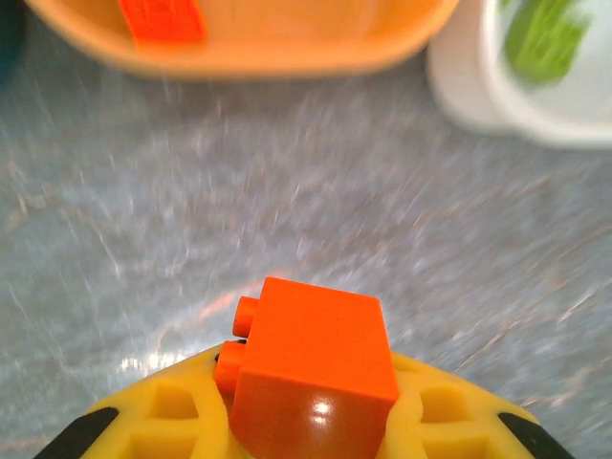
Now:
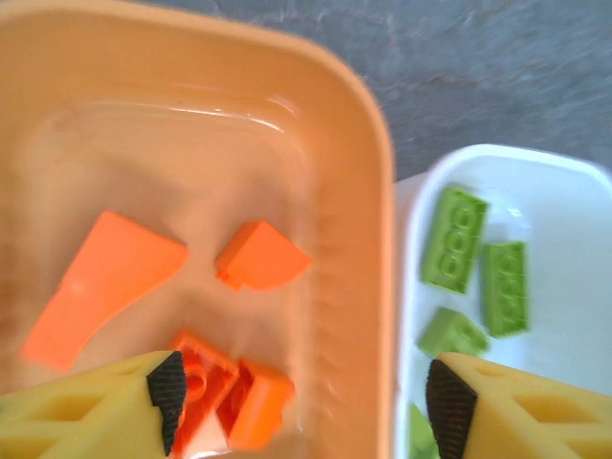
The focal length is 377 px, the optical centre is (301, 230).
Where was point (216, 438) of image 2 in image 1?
out of view
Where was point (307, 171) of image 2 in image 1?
out of view
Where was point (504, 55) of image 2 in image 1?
out of view
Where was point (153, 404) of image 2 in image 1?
on the gripper
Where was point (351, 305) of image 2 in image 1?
out of view
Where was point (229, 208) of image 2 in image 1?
out of view
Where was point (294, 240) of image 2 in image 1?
out of view
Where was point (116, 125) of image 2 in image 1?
out of view
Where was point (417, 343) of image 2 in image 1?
out of view
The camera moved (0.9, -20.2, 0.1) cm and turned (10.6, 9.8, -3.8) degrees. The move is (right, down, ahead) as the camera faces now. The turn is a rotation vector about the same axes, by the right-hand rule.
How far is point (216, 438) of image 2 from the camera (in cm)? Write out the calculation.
Match in image 1: out of view, so can't triangulate
Estimated depth ≈ 19.9 cm
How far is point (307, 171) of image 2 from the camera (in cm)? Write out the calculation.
Match in image 1: out of view, so can't triangulate
Estimated depth ≈ 20.6 cm
